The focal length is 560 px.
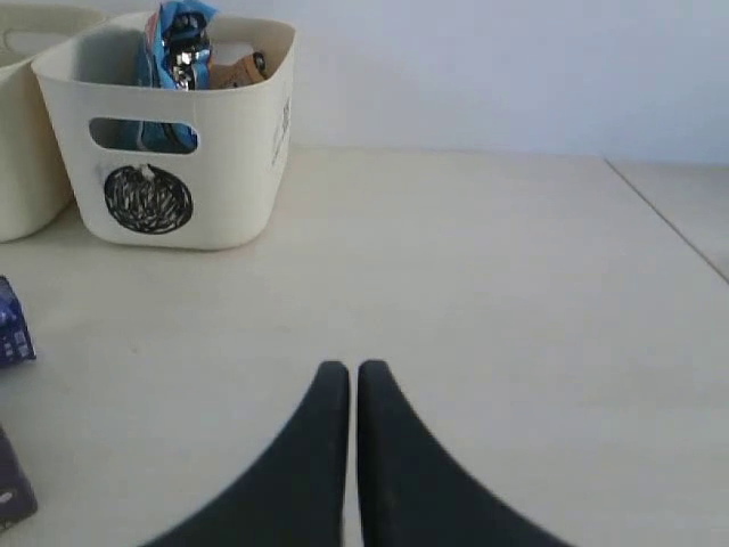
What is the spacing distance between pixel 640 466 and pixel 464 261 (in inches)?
8.36

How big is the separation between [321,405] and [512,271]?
1.337 feet

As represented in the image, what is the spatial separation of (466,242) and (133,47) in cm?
38.1

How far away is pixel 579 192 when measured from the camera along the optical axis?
62.0 centimetres

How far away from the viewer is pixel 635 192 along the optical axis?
2.059 ft

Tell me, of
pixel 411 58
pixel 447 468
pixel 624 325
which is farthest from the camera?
pixel 411 58

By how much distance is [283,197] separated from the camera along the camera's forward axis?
56.3cm

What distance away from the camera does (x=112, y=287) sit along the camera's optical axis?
42.7 cm

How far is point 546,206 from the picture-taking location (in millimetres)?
584

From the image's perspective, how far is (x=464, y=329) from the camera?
413 mm

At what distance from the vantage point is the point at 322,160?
0.65 meters

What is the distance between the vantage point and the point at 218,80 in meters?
0.57

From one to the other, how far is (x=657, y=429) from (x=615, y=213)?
288 millimetres

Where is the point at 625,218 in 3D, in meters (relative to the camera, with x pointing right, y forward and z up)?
(0.267, 0.574, 0.033)

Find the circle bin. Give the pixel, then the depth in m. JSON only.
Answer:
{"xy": [172, 170], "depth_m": 0.423}

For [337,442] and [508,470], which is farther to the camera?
[508,470]

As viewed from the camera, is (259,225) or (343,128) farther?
(343,128)

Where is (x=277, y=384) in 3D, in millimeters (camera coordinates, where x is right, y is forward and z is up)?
(-54, 357, -85)
